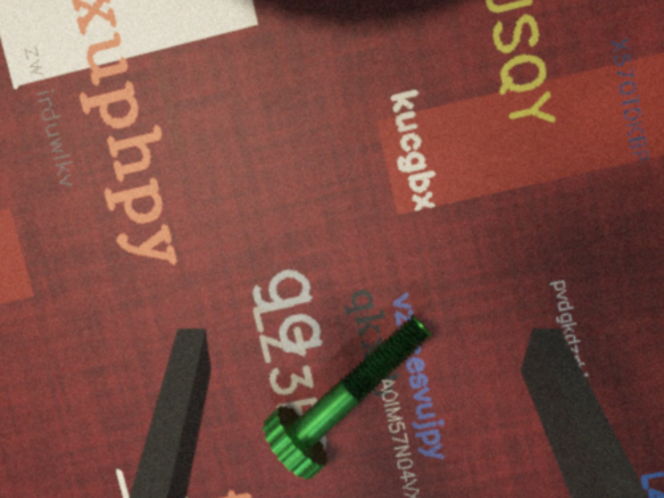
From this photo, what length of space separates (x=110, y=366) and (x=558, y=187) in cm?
16.4

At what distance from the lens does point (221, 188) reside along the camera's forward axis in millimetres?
189

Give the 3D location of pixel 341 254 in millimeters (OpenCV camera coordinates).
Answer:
(3, 2, 192)

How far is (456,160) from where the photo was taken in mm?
187

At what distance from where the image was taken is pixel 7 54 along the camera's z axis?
0.605ft

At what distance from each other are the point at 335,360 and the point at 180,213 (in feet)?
0.240

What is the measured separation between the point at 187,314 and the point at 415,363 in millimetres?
80

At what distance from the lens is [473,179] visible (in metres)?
0.188

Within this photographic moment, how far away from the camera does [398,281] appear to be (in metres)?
0.193

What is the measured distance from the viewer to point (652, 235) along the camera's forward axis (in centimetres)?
19.0

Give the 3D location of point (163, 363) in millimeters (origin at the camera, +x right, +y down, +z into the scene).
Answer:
(-59, 40, 197)

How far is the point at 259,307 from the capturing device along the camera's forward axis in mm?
194

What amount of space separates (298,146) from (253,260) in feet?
0.136

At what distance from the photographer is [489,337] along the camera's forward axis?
195mm

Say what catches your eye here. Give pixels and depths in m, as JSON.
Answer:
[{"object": "bolt", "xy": [338, 401], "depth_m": 0.181}]
